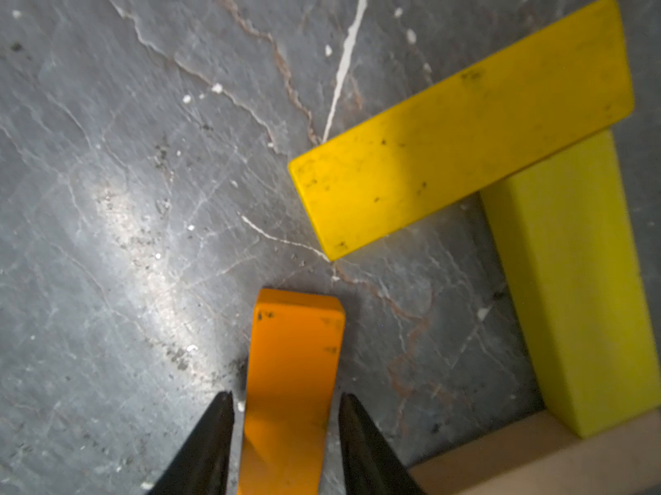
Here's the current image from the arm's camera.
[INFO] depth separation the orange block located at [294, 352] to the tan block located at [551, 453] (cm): 2
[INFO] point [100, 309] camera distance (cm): 8
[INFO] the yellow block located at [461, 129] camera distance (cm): 8
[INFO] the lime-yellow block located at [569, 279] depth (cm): 9
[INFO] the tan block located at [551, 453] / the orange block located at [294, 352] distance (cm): 9
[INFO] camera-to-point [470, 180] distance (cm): 8
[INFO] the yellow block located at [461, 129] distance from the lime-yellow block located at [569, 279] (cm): 5
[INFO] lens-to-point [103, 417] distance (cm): 9
